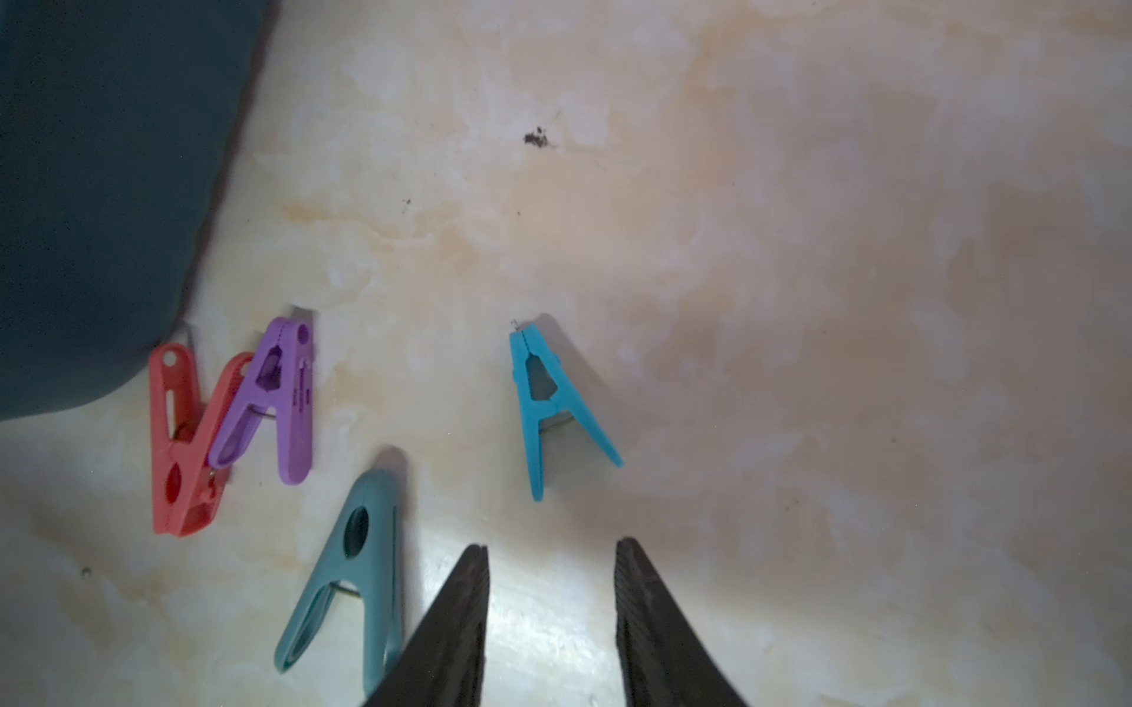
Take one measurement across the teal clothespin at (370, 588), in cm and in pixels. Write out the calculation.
Real size ≈ 2.8 cm
Edges: (316, 563), (401, 603)
Size in the image = sqrt((401 - 316)^2 + (603 - 563)^2) = 94 px
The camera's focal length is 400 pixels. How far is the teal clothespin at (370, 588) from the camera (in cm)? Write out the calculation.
Distance from the camera = focal length * real size / size in the image = 400 * 2.8 / 94 = 11.9 cm
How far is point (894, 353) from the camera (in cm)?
12.8
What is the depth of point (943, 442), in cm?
12.5
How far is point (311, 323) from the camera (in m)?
0.137
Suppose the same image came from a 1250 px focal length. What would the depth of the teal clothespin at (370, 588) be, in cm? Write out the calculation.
Distance from the camera = focal length * real size / size in the image = 1250 * 2.8 / 94 = 37.2 cm
